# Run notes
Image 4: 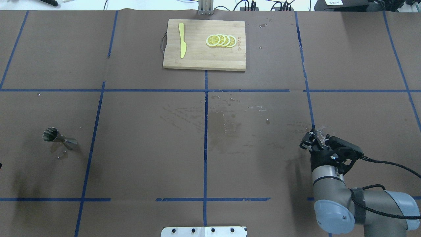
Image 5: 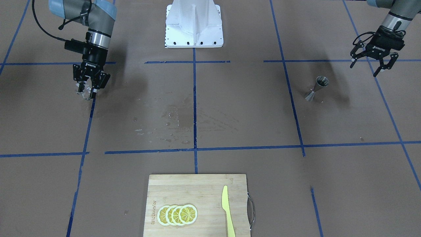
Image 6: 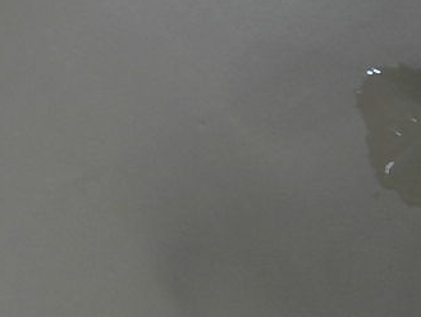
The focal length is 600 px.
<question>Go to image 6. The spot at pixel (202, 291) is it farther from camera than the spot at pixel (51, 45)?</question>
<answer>Nope.</answer>
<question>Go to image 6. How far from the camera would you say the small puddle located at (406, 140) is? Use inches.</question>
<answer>11 in.</answer>
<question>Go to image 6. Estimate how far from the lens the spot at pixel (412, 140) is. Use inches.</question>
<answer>11 in.</answer>
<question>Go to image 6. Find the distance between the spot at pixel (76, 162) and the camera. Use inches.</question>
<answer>11 in.</answer>
